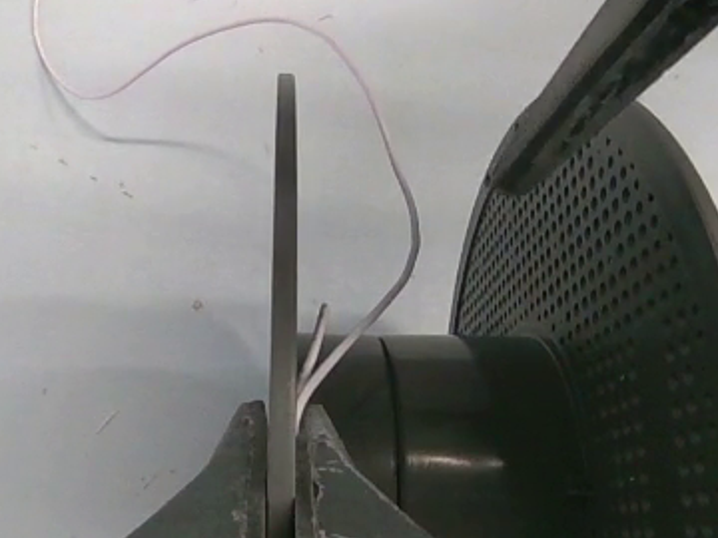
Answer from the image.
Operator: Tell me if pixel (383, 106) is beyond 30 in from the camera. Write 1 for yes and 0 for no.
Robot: 0
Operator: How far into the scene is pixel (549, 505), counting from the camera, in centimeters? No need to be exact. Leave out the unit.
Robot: 16
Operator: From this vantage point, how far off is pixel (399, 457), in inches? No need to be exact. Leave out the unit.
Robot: 6
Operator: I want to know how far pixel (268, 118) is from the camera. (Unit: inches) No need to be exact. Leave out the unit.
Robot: 13
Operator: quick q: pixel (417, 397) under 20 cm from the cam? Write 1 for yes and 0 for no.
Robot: 1
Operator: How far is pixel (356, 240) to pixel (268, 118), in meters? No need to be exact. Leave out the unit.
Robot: 0.07
